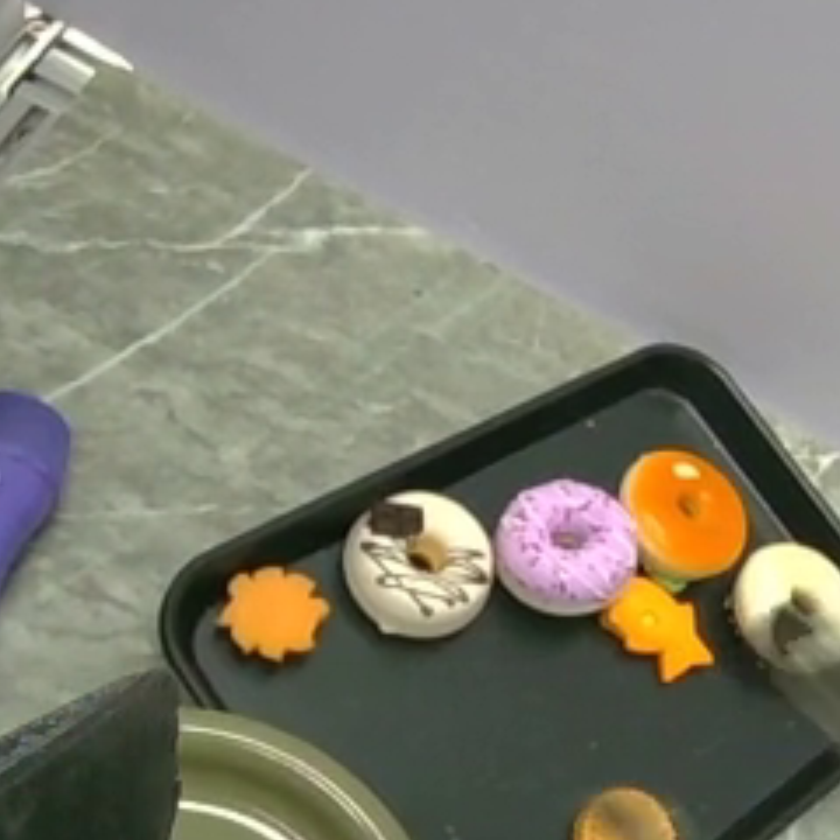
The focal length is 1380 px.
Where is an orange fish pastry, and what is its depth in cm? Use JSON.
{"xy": [656, 621], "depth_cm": 67.1}
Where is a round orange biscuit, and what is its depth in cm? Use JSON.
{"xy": [624, 838], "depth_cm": 61.4}
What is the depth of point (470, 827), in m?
0.598
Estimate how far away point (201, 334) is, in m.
0.653
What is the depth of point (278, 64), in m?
0.694
